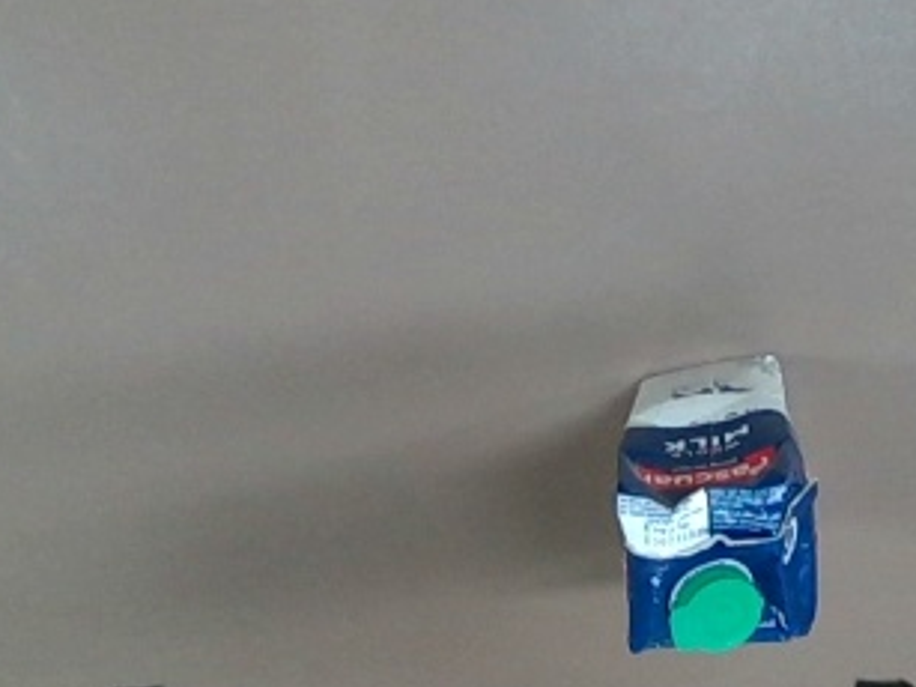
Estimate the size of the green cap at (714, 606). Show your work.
Actual span ≈ 3.2 cm
Opposite edges: (672, 606), (762, 606)
Apparent span = 762 - 672 = 90 px
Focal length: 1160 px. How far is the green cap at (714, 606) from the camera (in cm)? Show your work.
Distance from the camera = focal length · actual span / apparent span = 1160 · 3.2 / 90 = 41.2 cm
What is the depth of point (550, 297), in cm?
60.2
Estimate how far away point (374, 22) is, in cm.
58.6
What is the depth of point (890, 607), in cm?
61.5
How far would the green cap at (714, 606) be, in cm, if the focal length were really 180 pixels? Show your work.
Distance from the camera = focal length · actual span / apparent span = 180 · 3.2 / 90 = 6.4 cm
